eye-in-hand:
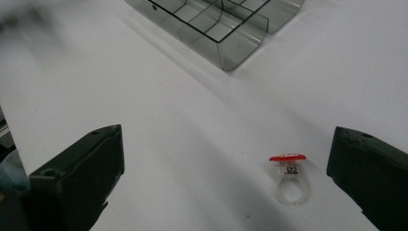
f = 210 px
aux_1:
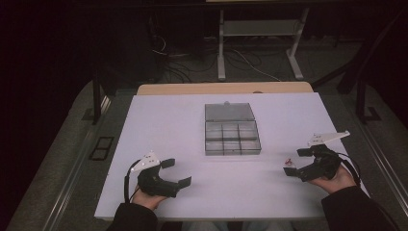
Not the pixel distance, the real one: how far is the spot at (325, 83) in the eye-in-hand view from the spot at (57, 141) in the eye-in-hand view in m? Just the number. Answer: 0.25
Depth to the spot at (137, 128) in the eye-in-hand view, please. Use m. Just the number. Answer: 0.20
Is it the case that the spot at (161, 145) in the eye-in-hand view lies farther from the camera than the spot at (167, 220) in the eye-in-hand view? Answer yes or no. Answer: yes
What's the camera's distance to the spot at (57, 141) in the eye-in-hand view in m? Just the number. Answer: 0.21
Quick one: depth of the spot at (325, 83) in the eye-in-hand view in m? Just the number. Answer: 0.18
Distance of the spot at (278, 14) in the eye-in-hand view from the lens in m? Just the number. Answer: 0.22
